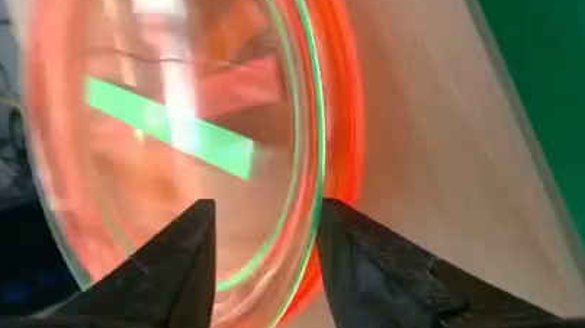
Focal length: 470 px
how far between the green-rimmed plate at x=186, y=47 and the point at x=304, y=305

Approx. 89 millimeters

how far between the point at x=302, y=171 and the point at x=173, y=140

Approx. 60 millimeters

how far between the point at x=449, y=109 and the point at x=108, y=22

Approx. 128 millimeters

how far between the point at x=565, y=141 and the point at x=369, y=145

Approx. 149 millimeters

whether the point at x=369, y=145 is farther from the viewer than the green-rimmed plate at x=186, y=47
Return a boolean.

False

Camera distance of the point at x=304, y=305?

Approx. 139 millimeters

